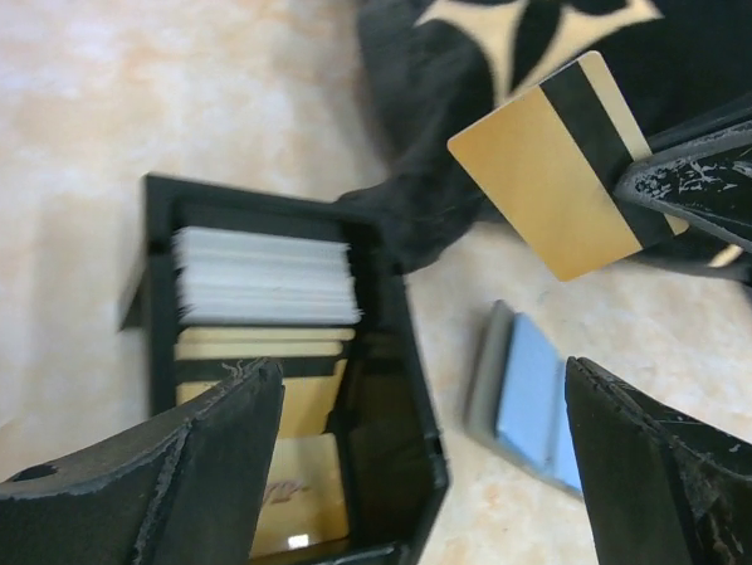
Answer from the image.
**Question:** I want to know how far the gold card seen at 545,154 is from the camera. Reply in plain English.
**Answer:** Estimated at 18.0 cm.

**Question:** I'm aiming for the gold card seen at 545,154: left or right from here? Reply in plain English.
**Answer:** Right, no doubt.

